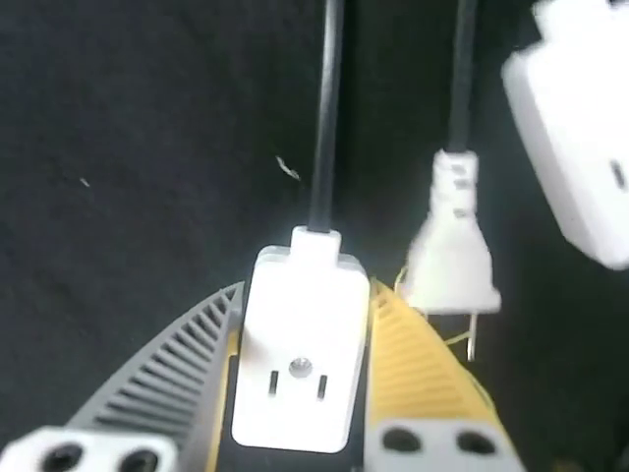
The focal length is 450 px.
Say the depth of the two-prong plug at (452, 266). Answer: 10.2 centimeters.
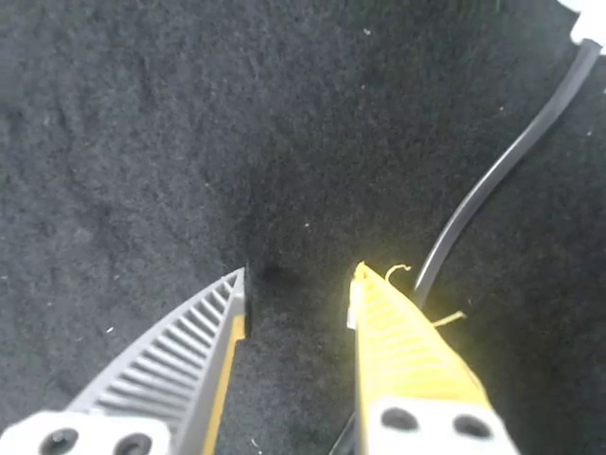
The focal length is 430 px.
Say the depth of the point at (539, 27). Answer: 11.6 centimeters.
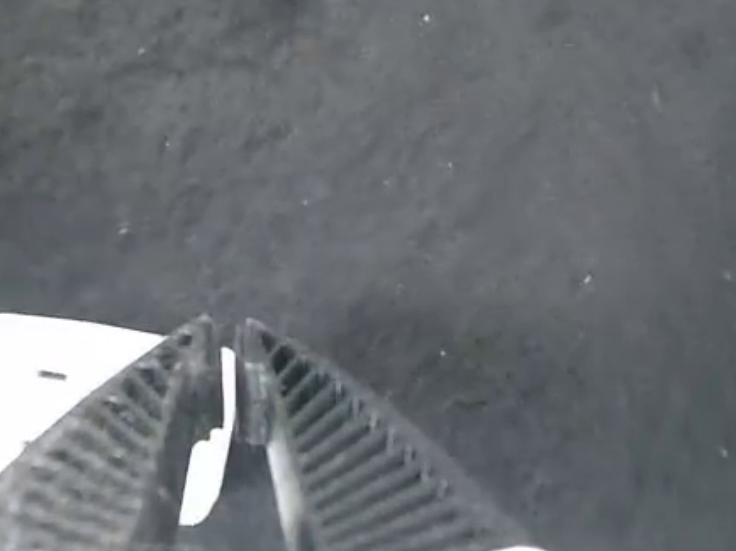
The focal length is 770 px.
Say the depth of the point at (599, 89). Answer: 15.9 centimeters.
